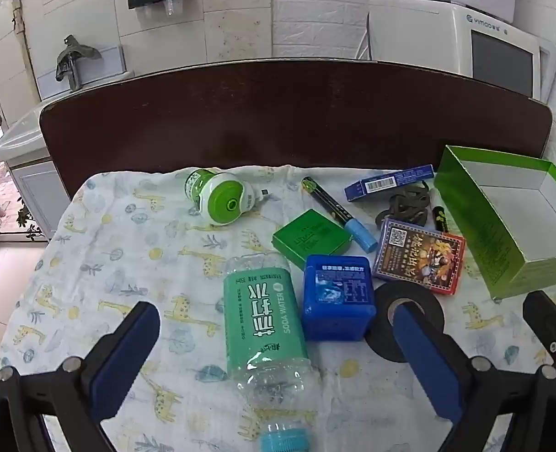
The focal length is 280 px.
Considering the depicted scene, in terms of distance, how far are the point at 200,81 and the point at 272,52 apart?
0.55 m

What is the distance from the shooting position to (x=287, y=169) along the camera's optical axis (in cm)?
36.8

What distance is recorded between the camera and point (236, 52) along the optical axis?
707mm

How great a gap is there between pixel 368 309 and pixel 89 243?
34.4 cm

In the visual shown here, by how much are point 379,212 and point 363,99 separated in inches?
5.61

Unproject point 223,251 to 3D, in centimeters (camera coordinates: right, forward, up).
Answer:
(-6.0, 30.2, -2.8)

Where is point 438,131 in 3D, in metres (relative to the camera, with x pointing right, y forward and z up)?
(0.222, 0.325, 0.131)

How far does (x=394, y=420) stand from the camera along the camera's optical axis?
0.17m

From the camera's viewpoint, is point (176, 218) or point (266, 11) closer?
point (176, 218)

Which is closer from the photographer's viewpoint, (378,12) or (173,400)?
(173,400)

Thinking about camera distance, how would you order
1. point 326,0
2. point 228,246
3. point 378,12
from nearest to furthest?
1. point 228,246
2. point 378,12
3. point 326,0

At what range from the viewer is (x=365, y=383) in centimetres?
19.2

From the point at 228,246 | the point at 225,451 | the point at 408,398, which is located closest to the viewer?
the point at 225,451

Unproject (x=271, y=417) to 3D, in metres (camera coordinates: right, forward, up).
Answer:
(-0.005, 0.175, -0.144)

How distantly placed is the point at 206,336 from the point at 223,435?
0.09 m

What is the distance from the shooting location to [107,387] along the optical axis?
0.06 meters

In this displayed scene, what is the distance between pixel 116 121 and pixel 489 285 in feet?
1.67

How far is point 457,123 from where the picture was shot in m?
0.31

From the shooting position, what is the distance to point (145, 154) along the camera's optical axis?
13.99 inches

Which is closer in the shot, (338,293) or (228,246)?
(338,293)

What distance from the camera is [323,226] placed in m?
0.30

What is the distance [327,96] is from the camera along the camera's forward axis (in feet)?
1.00

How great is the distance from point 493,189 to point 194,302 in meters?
0.48
